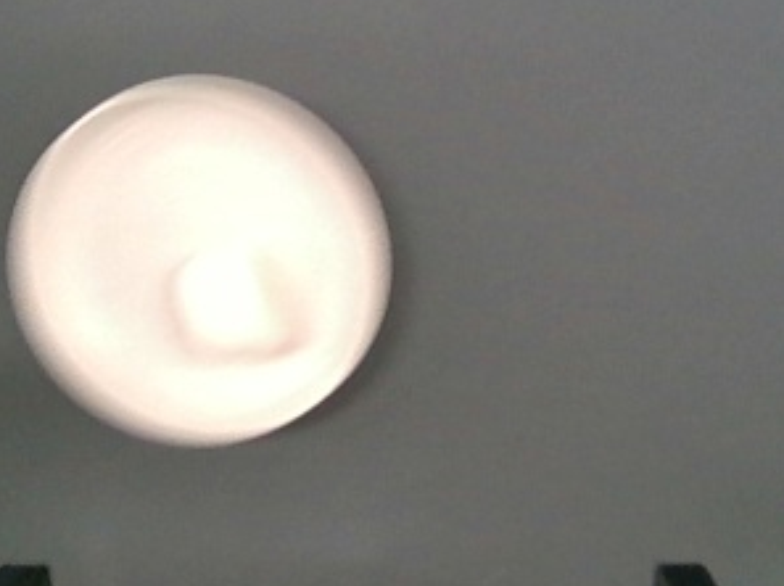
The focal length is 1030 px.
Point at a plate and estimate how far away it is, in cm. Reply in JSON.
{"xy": [120, 201], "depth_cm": 55.3}
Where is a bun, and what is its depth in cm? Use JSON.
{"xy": [228, 302], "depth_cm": 55.8}
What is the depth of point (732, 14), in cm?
52.3
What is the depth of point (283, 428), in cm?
59.1
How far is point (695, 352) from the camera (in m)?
0.566
